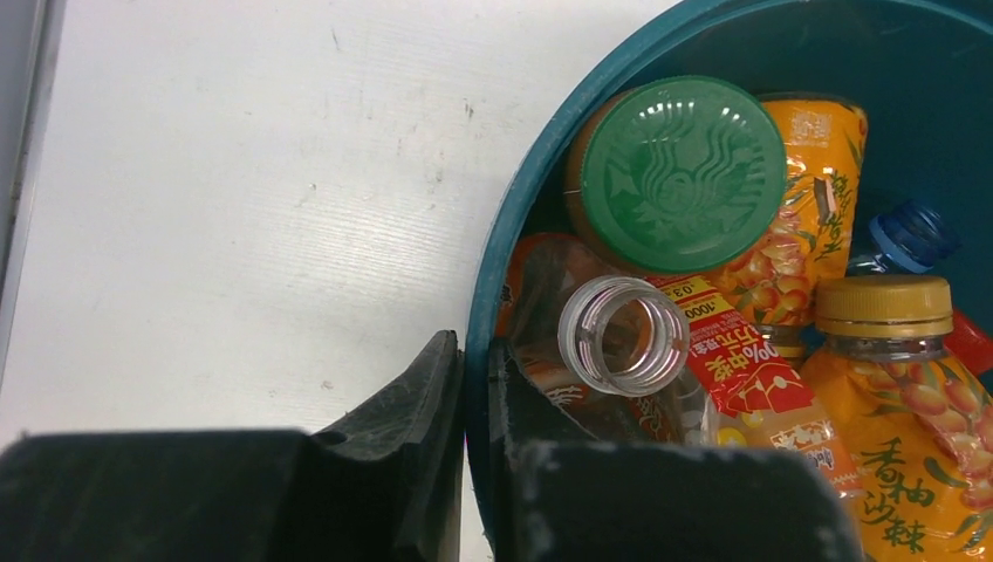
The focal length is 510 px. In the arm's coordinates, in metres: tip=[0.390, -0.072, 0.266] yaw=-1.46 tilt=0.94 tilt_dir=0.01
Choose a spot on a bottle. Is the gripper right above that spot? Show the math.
Bottle: pixel (904, 401)
Where the gripper would land: (443, 322)
Offset right in the picture ≈ 0.148 m
Offset up in the picture ≈ -0.019 m
Picture right, in the arm's axes = (cos(yaw), sin(yaw)) = (cos(-1.46), sin(-1.46)) = (0.111, -0.994)
Picture up, in the arm's axes = (-sin(yaw), cos(yaw)) = (0.994, 0.111)
Move = offset right * picture right + offset up * picture up = 0.148 * (0.111, -0.994) + (-0.019) * (0.994, 0.111) = (-0.002, -0.149) m
Target = tip + move = (0.390, -0.072) + (-0.002, -0.149) = (0.388, -0.221) m
Length of the move = sqrt((-0.002)^2 + (-0.149)^2) = 0.149 m
Lined up (within 0.02 m)? 0.149 >= 0.02, so no
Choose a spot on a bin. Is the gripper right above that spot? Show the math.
Bin: pixel (891, 53)
Where the gripper would land: (443, 322)
Offset right in the picture ≈ 0.145 m
Offset up in the picture ≈ 0.103 m
Picture right, in the arm's axes = (cos(yaw), sin(yaw)) = (cos(-1.46), sin(-1.46)) = (0.111, -0.994)
Picture up, in the arm's axes = (-sin(yaw), cos(yaw)) = (0.994, 0.111)
Move = offset right * picture right + offset up * picture up = 0.145 * (0.111, -0.994) + 0.103 * (0.994, 0.111) = (0.118, -0.133) m
Target = tip + move = (0.390, -0.072) + (0.118, -0.133) = (0.508, -0.205) m
Length of the move = sqrt(0.118^2 + (-0.133)^2) = 0.178 m
Lined up (within 0.02 m)? 0.178 >= 0.02, so no
